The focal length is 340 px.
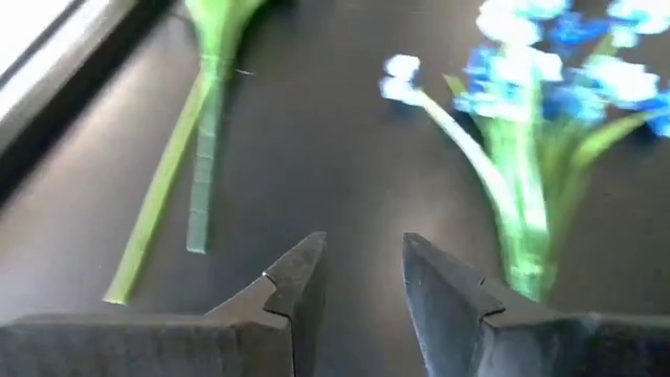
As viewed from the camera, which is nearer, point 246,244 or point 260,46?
point 246,244

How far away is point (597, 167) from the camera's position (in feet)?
0.731

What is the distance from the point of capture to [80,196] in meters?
0.228

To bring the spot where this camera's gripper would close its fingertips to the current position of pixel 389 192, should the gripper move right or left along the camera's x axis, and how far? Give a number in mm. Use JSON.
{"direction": "right", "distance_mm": 24}

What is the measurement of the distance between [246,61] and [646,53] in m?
0.304

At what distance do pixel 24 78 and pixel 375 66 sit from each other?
0.848 feet

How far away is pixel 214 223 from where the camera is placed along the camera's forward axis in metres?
0.218

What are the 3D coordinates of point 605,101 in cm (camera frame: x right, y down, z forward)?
(16.1, -5.4, 20.1)

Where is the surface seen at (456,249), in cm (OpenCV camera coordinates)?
(7.3, 3.6, 20.7)

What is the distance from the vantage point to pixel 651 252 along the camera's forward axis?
0.203m

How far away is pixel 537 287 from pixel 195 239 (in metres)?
0.208

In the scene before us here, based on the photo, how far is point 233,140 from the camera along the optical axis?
23.8 cm

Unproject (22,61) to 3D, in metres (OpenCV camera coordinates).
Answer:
(-0.239, -0.099, 0.255)

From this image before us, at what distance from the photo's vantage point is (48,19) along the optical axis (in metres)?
0.275

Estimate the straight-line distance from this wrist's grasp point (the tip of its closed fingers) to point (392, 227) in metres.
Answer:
0.106

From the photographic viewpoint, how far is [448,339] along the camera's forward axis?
0.239 ft

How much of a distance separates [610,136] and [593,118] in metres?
0.015

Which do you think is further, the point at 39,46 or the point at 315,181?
the point at 39,46

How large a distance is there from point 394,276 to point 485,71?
138 millimetres

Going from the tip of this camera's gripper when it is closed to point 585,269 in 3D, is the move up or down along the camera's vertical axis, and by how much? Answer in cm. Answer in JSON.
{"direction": "down", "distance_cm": 2.8}

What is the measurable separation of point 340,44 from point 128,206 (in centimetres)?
19.4

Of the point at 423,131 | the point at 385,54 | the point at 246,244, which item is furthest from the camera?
the point at 385,54

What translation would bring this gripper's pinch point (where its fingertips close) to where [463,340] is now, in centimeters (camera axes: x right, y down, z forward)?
(1.5, 1.0, -4.3)

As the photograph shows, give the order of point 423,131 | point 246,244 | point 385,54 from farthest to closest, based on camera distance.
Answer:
point 385,54
point 423,131
point 246,244

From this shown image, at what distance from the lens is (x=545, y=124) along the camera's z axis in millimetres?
209

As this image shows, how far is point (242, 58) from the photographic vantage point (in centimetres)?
26.4

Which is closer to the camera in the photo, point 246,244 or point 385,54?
point 246,244
